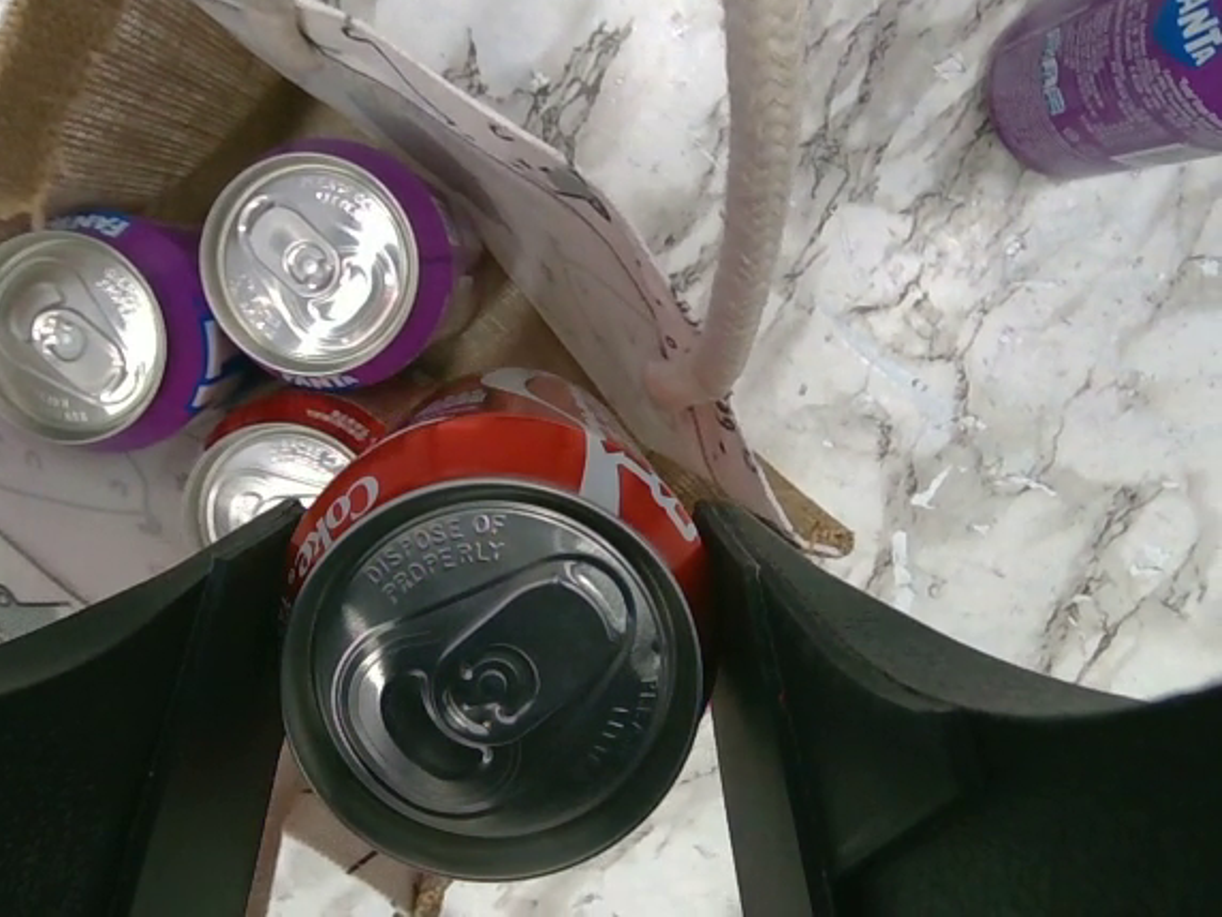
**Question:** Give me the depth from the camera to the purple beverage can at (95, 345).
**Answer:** Approximately 210 mm

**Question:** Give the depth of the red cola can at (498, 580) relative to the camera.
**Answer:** Approximately 105 mm

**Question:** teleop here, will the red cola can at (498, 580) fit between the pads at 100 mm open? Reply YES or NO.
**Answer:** YES

